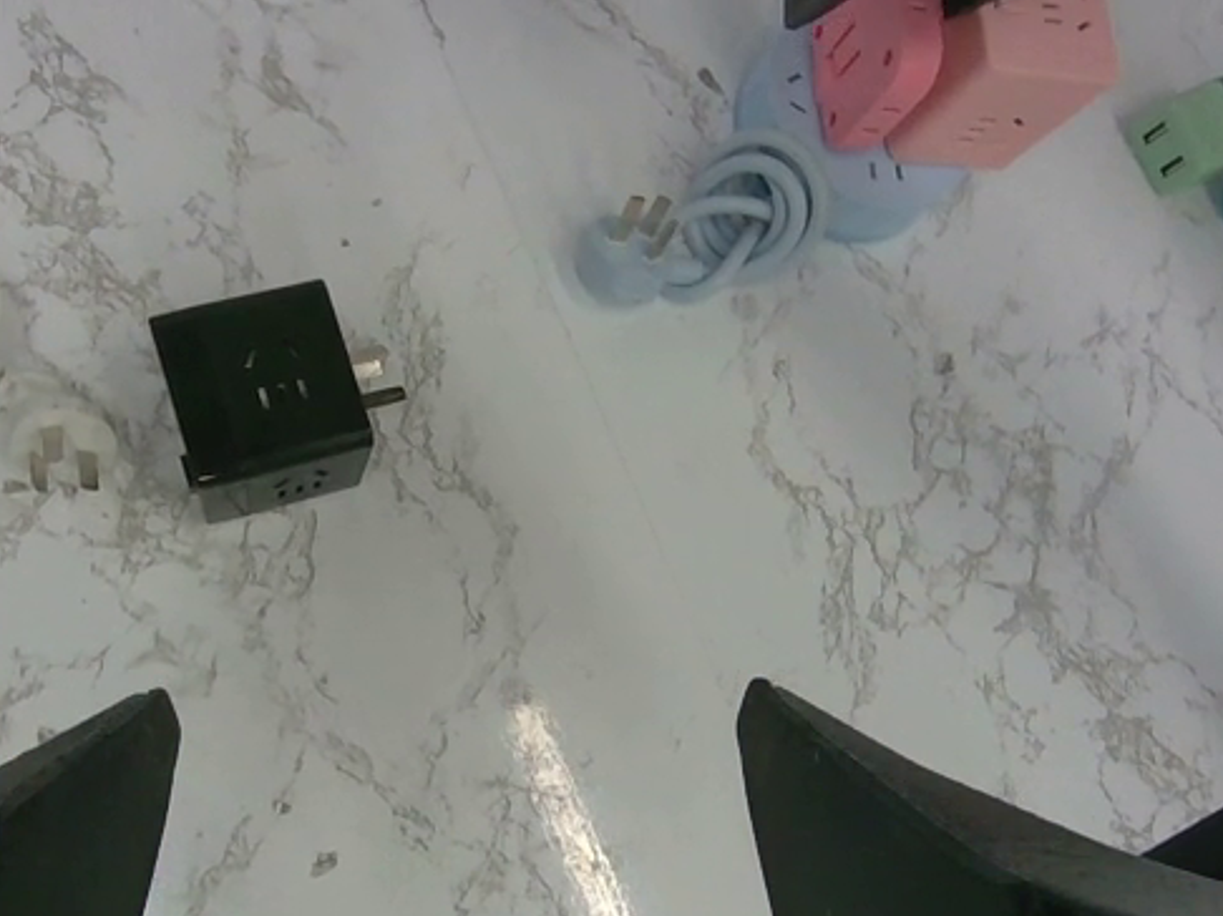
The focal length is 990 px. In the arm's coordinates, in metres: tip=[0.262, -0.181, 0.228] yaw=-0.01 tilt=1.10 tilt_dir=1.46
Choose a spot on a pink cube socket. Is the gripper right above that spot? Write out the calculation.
Pink cube socket: at (1030, 59)
Going straight down, the gripper lands at: (350, 766)
Gap right in the image ≈ 0.237 m
Gap up in the image ≈ 0.252 m
Image right, in the arm's axes = (cos(yaw), sin(yaw)) = (cos(-0.01), sin(-0.01)) = (1.000, -0.010)
Image up, in the arm's axes = (-sin(yaw), cos(yaw)) = (0.010, 1.000)
Move = gap right × image right + gap up × image up = 0.237 × (1.000, -0.010) + 0.252 × (0.010, 1.000) = (0.240, 0.250) m
Target = tip + move = (0.262, -0.181) + (0.240, 0.250) = (0.502, 0.069) m
Distance to move = √(0.240² + 0.250²) = 0.347 m
Lined up (within 0.02 m)? 0.347 ≥ 0.02, so no
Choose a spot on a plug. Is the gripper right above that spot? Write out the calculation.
Plug: at (262, 376)
Going straight down, the gripper lands at: (350, 766)
Gap right in the image ≈ -0.035 m
Gap up in the image ≈ 0.121 m
Image right, in the arm's axes = (cos(yaw), sin(yaw)) = (cos(-0.01), sin(-0.01)) = (1.000, -0.010)
Image up, in the arm's axes = (-sin(yaw), cos(yaw)) = (0.010, 1.000)
Move = gap right × image right + gap up × image up = -0.035 × (1.000, -0.010) + 0.121 × (0.010, 1.000) = (-0.034, 0.121) m
Target = tip + move = (0.262, -0.181) + (-0.034, 0.121) = (0.228, -0.060) m
Distance to move = √((-0.034)² + 0.121²) = 0.126 m
Lined up (within 0.02 m)? 0.126 ≥ 0.02, so no
